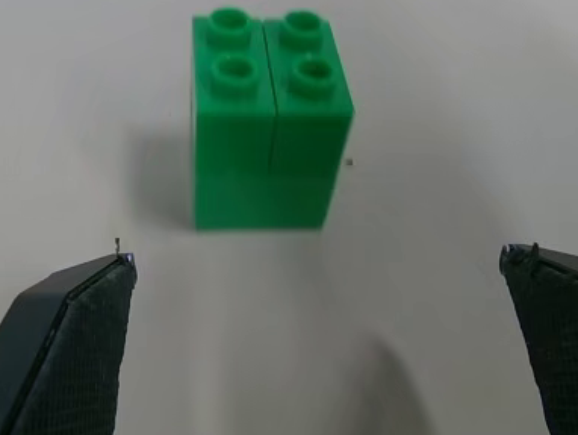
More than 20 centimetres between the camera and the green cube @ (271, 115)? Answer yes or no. No
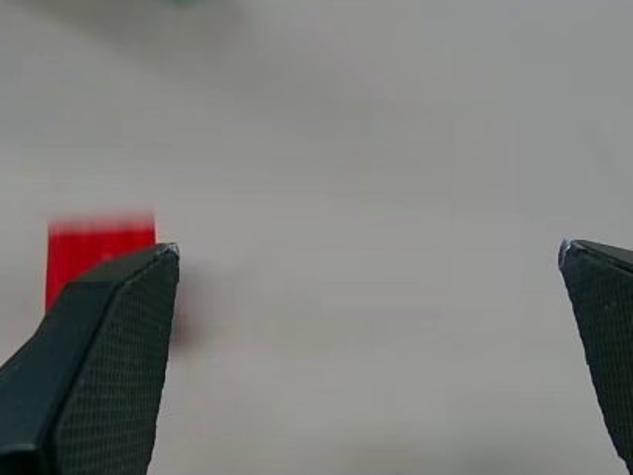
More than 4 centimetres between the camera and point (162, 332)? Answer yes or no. Yes
